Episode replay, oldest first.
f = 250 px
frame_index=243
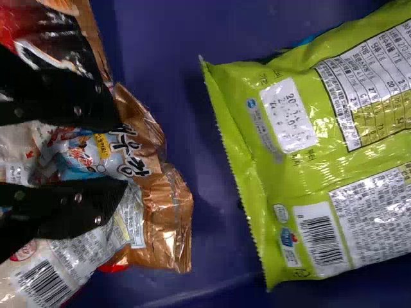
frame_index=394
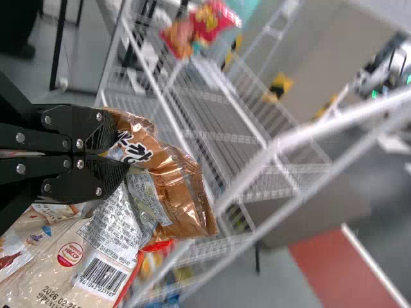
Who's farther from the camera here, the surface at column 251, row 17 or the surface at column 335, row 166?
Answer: The surface at column 251, row 17.
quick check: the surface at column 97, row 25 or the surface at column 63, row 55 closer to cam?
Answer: The surface at column 63, row 55.
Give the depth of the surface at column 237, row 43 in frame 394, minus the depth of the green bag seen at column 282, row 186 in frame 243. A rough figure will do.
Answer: 202cm.
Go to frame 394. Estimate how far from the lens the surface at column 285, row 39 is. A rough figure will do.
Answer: 178cm.
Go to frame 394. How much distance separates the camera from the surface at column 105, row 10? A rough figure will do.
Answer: 309cm.
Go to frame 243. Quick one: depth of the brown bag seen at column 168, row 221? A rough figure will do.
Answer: 15cm.
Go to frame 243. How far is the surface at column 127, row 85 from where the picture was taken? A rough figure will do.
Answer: 20cm.
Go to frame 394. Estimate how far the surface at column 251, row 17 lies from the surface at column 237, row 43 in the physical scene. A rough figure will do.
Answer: 23cm.
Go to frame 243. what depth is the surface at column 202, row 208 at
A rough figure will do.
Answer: 20cm.
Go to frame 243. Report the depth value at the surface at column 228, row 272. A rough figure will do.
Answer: 20cm.
